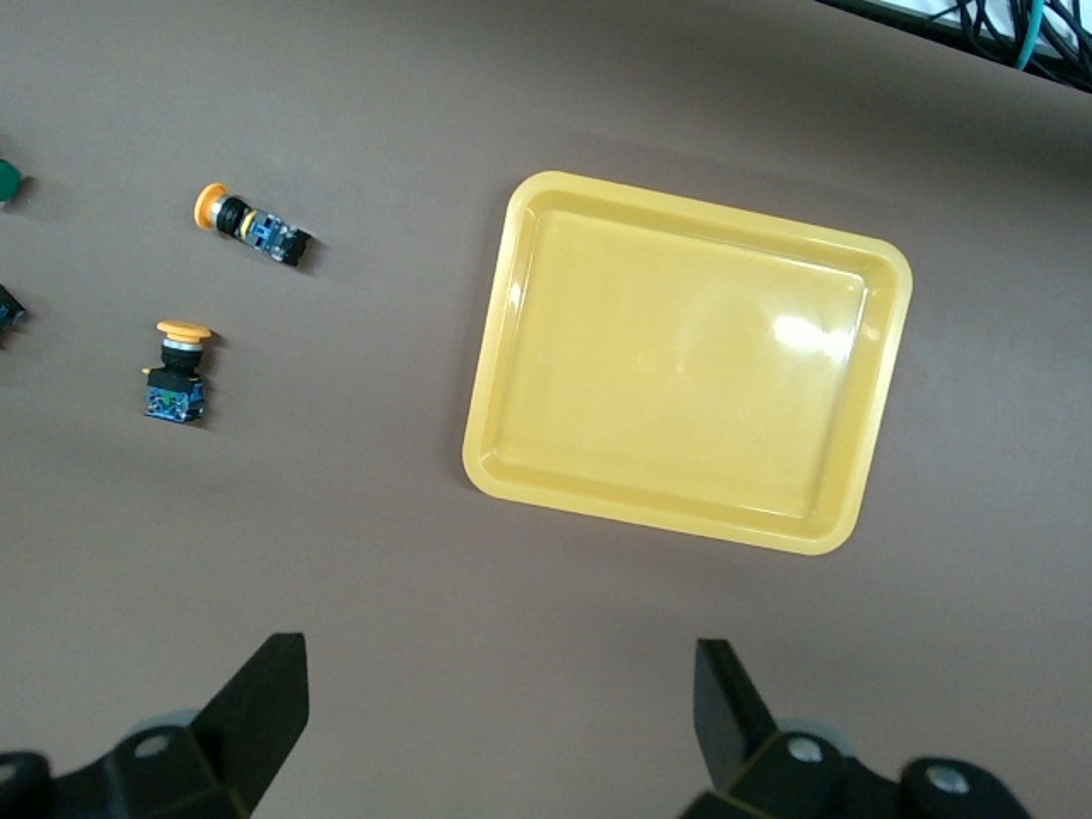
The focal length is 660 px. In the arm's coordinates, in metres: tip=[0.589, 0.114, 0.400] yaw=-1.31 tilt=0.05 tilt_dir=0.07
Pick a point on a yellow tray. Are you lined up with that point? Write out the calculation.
Yellow tray: pixel (688, 359)
Going straight down, the gripper lands at: (528, 451)
Gap right in the picture ≈ 0.136 m
Gap up in the picture ≈ 0.076 m
Picture right, in the arm's axes = (cos(yaw), sin(yaw)) = (cos(-1.31), sin(-1.31)) = (0.258, -0.966)
Picture up, in the arm's axes = (-sin(yaw), cos(yaw)) = (0.966, 0.258)
Move = gap right × picture right + gap up × picture up = 0.136 × (0.258, -0.966) + 0.076 × (0.966, 0.258) = (0.109, -0.112) m
Goal = tip + move = (0.589, 0.114) + (0.109, -0.112) = (0.698, 0.002) m
Length of the move = √(0.109² + (-0.112)²) = 0.156 m
Lined up (within 0.02 m)? 0.156 ≥ 0.02, so no
